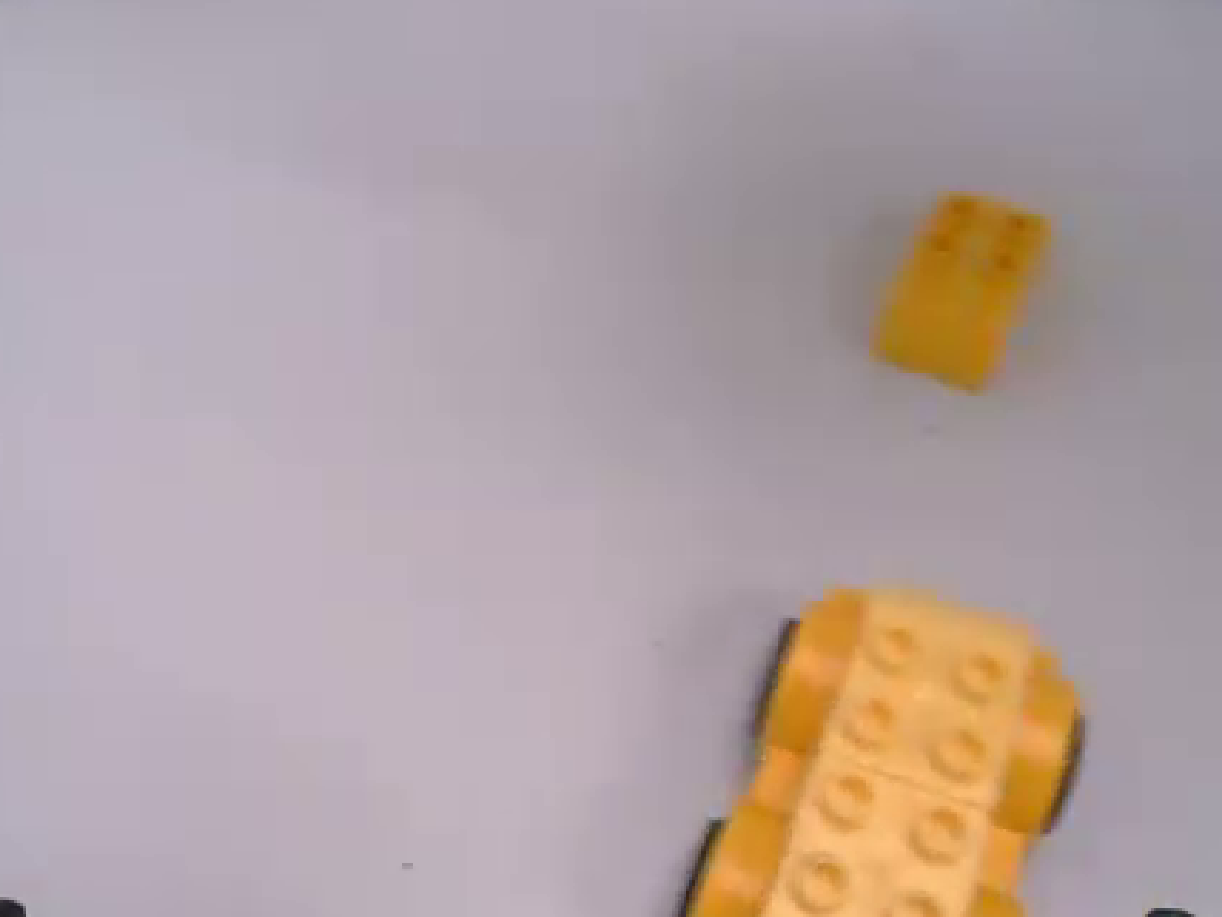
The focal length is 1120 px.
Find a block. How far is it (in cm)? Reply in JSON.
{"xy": [964, 283], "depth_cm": 28.5}
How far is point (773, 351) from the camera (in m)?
0.306
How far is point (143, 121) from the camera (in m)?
0.380
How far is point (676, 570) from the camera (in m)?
0.270
